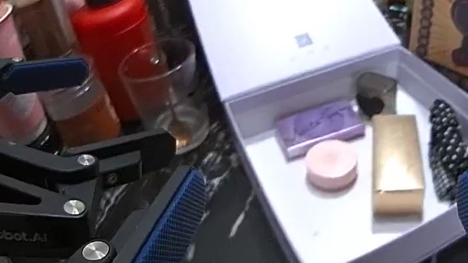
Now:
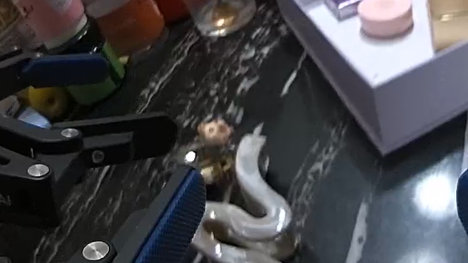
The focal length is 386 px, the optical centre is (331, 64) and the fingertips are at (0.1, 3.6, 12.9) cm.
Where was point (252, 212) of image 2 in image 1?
out of view
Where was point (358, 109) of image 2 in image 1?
out of view
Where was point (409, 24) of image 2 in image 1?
[353, 178]
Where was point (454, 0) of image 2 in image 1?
[396, 170]
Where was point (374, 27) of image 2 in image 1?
[319, 181]
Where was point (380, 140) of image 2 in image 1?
out of view
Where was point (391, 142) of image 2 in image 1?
out of view
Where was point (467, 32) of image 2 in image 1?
[404, 203]
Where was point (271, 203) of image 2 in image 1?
out of view
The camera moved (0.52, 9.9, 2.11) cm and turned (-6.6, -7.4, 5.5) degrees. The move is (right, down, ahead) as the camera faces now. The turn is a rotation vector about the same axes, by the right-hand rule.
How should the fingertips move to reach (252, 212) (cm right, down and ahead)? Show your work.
In image 1: out of view, so can't triangulate
Depth by eye: about 21.4 cm
Right of the camera: about -4.7 cm
Down from the camera: about 8.8 cm
Offset = (right, down, depth) - fingertips = (-4.7, 8.8, 21.4) - (0.1, 3.6, 12.9) = (-4.8, 5.2, 8.5) cm
Would the fingertips close on that exact spot? no
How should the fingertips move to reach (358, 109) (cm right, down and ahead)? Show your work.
In image 1: out of view, so can't triangulate
Depth by eye: about 26.8 cm
Right of the camera = (x - centre x) * depth / focal length = (358 - 331) * 26.8 / 386 = 1.9 cm
Down from the camera = (y - centre y) * depth / focal length = (109 - 64) * 26.8 / 386 = 3.1 cm
Offset = (right, down, depth) - fingertips = (1.9, 3.1, 26.8) - (0.1, 3.6, 12.9) = (1.8, -0.5, 13.9) cm
Would the fingertips close on that exact spot? no
